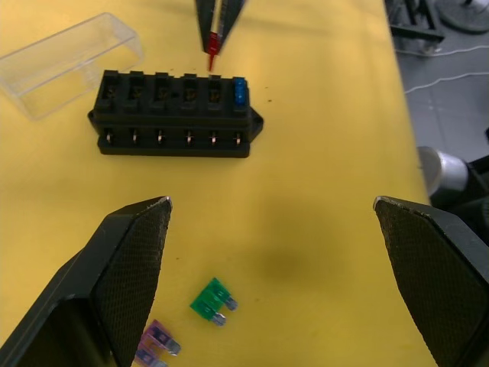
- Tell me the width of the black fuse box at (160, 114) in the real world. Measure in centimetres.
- roughly 4.5 centimetres
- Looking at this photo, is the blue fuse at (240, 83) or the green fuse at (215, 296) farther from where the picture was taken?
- The blue fuse sits farther back.
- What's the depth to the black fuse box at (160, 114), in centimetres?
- 16.8 centimetres.
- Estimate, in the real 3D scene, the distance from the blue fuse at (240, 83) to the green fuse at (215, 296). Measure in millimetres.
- Looks like 117 millimetres.
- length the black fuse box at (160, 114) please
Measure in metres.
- Approximately 0.102 metres.
